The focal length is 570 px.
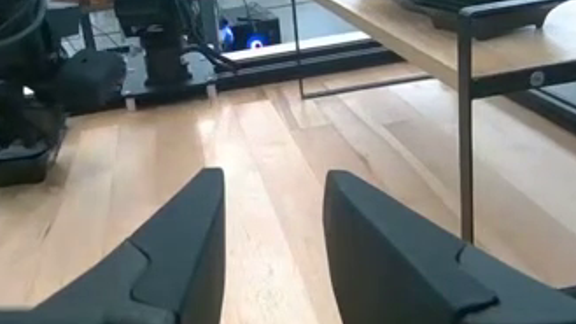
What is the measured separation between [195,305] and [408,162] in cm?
48.9

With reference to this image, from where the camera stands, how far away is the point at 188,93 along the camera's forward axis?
0.747m

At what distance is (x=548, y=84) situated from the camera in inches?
11.89

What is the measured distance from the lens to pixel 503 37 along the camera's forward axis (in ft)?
1.128

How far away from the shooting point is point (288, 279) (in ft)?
1.322

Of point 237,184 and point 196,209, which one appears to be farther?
point 237,184

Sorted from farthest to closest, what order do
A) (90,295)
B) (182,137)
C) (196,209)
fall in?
(182,137) → (196,209) → (90,295)

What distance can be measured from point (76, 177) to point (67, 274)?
16.8 cm

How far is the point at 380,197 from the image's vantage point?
0.096 m

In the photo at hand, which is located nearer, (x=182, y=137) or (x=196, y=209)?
(x=196, y=209)

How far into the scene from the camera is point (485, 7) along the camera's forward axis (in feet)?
0.985

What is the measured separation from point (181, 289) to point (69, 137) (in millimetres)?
656

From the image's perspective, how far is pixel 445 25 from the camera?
36.5 cm

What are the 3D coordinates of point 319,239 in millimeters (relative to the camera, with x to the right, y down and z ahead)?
(22, 58, 444)

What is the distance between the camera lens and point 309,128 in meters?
0.630

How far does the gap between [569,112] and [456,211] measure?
205 mm

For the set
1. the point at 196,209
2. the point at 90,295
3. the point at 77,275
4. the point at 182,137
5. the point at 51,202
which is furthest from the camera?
the point at 182,137

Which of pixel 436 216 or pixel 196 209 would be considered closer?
pixel 196 209

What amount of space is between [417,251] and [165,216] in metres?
0.035

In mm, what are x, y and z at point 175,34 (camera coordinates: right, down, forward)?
(-147, -167, 723)

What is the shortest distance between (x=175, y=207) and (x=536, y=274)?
36.0 cm

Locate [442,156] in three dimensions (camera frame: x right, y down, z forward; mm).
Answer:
(140, -6, 548)

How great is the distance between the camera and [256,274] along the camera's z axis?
411mm
